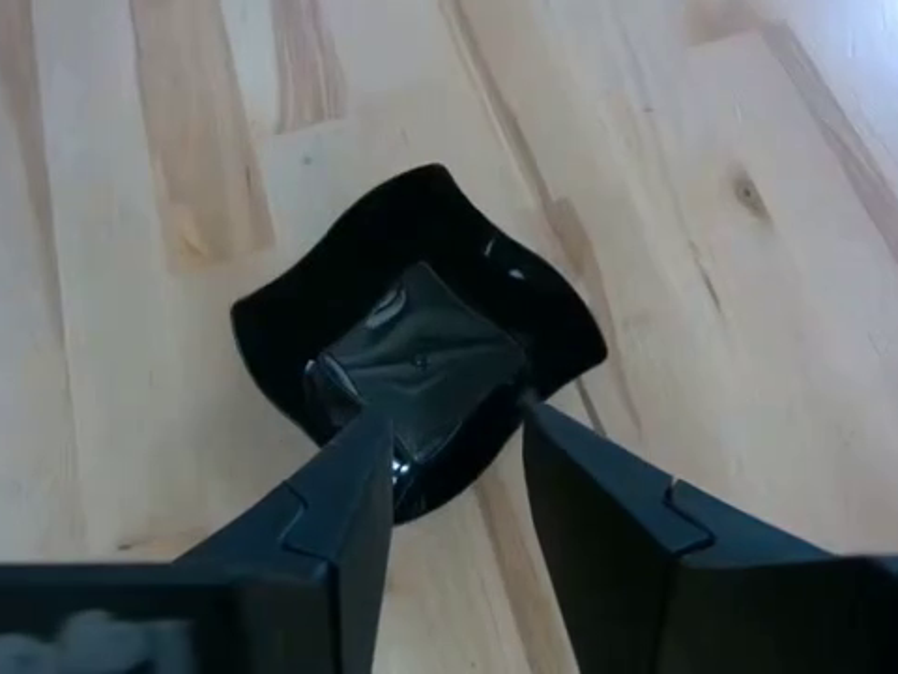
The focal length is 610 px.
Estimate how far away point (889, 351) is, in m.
0.200
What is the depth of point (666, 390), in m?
0.203
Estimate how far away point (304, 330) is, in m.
0.188
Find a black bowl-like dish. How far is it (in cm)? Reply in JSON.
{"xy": [423, 324], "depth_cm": 18.7}
